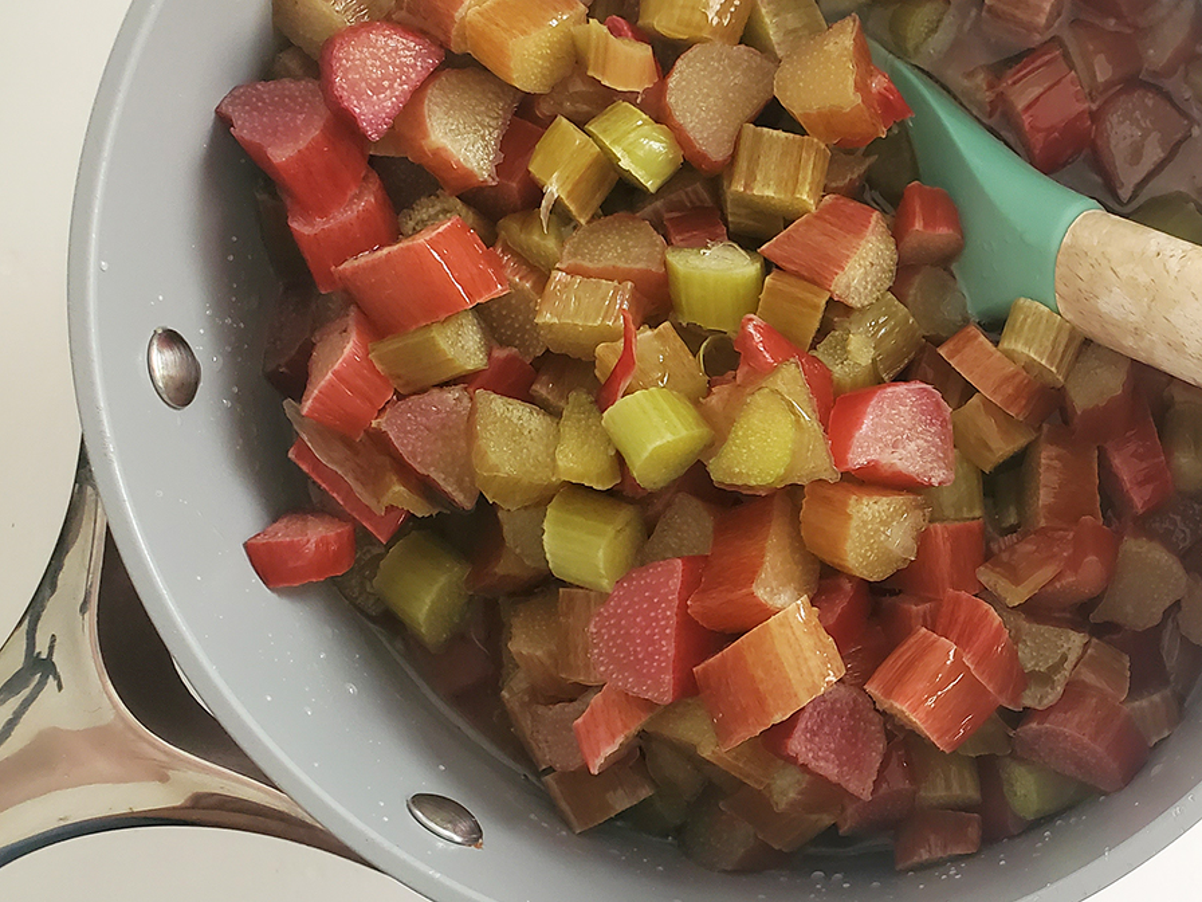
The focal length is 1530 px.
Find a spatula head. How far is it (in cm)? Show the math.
Pixel: (986, 196)
Opposite edges: (873, 42), (1051, 304)
Size in the image = √((1051 - 873)² + (304 - 42)²) = 317 px
Real size ≈ 6.4 cm
Distance from the camera = focal length × real size / size in the image = 1530 × 6.4 / 317 = 30.9 cm
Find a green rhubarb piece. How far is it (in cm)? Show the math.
Pixel: (432, 353)
Opposite edges: (378, 369), (487, 338)
Size in the image = √((487 - 378)² + (369 - 338)²) = 113 px
Real size ≈ 2.2 cm
Distance from the camera = focal length × real size / size in the image = 1530 × 2.2 / 113 = 29.8 cm
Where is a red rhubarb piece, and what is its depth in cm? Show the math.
Pixel: (424, 277)
Opposite edges: (350, 295), (499, 259)
Size in the image = √((499 - 350)² + (295 - 259)²) = 153 px
Real size ≈ 2.9 cm
Distance from the camera = focal length × real size / size in the image = 1530 × 2.9 / 153 = 29.0 cm
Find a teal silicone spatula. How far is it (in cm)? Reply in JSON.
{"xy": [1194, 298], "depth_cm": 27.3}
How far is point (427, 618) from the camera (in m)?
0.308
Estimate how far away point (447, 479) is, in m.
0.301
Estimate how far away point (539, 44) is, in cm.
29.7
